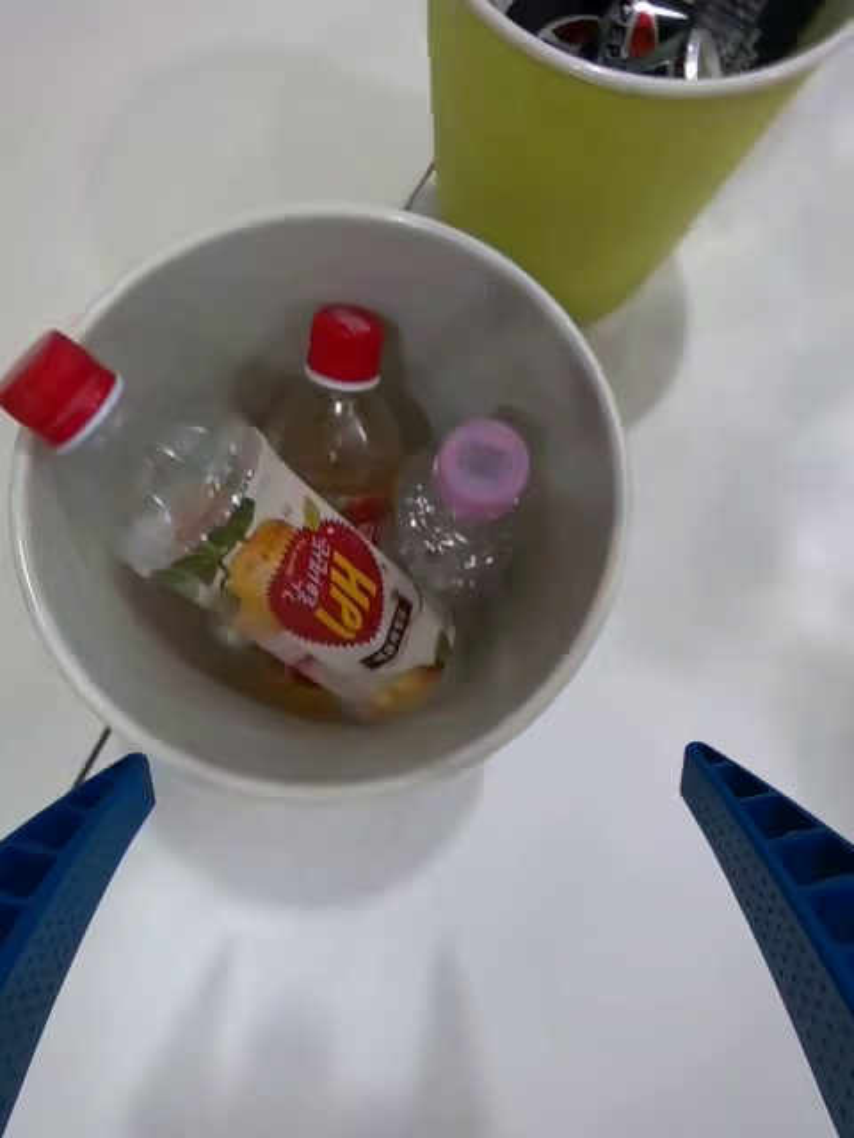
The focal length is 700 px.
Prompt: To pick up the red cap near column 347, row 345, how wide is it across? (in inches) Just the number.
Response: 1.1

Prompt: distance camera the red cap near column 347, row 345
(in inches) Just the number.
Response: 11.0

